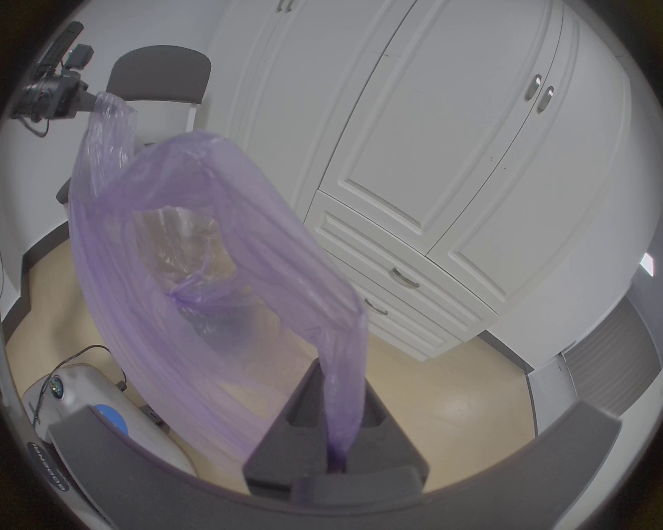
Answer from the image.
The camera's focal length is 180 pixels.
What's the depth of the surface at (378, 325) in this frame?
73.9cm.
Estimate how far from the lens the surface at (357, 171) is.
47.1cm.
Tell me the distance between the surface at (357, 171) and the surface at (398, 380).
80.7cm.
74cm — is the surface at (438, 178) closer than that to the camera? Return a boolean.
True
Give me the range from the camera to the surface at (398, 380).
65.7cm.
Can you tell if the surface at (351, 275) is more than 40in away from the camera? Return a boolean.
False
